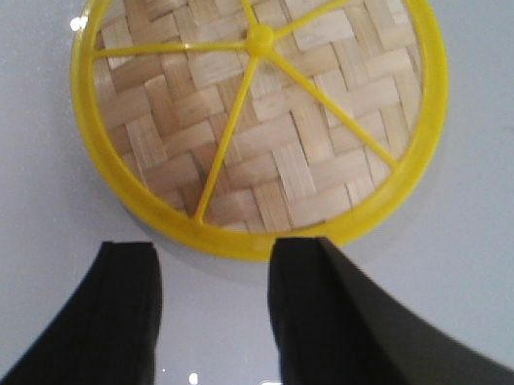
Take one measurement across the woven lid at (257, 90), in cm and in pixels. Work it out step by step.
Real size ~ 21.3 cm
Endpoints: (74, 90), (445, 90)
Apparent size = 445 - 74 = 371 px
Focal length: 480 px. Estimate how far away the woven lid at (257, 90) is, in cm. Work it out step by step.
Distance from the camera = focal length * real size / apparent size = 480 * 21.3 / 371 = 27.6 cm
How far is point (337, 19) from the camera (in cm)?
27.1
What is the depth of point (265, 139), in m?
0.256
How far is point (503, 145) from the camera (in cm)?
28.8
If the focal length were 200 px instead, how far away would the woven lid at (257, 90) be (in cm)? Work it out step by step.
Distance from the camera = focal length * real size / apparent size = 200 * 21.3 / 371 = 11.5 cm
